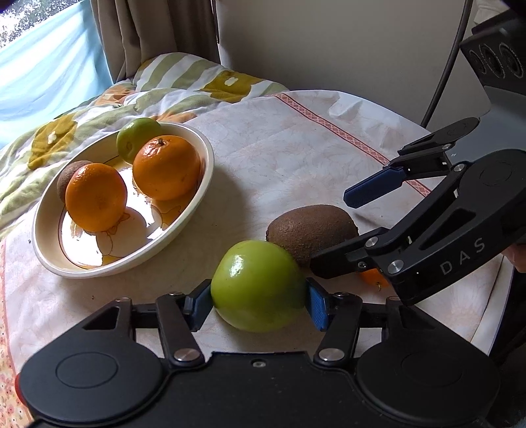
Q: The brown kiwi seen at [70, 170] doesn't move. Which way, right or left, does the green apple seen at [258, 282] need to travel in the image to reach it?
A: Left
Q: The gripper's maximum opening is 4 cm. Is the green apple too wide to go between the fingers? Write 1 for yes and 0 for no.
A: 1
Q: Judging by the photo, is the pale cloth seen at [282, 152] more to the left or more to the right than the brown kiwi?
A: Right
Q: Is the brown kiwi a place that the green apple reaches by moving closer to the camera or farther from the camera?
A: Farther
